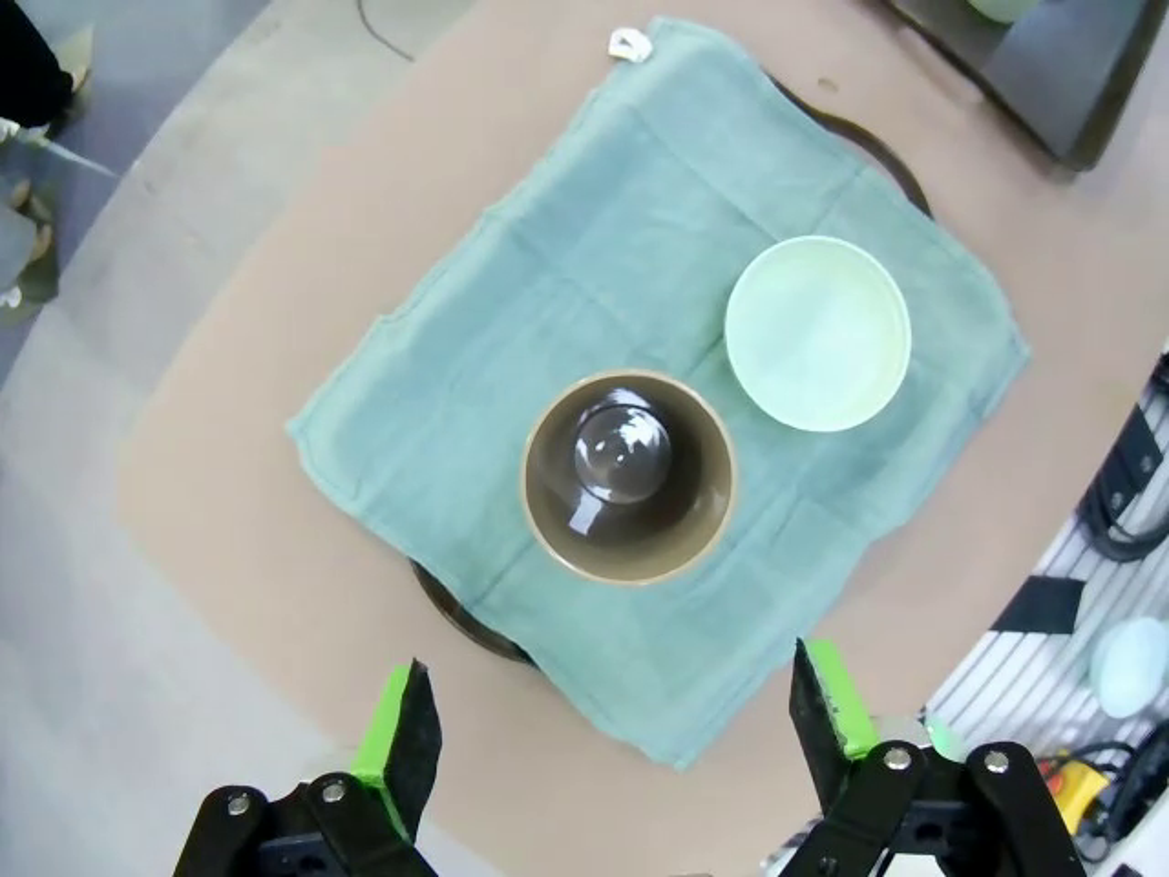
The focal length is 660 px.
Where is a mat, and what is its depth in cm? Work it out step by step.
Position in the image: (477, 366)
Edges: (477, 222), (858, 561)
Size in the image = sqrt((858 - 477)**2 + (561 - 222)**2) = 510 px
Physical size ~ 32.9 cm
Depth = focal length * physical size / size in the image = 660 * 32.9 / 510 = 42.6 cm
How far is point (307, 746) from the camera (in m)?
1.315
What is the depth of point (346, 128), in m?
1.299
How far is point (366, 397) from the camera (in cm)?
40.5
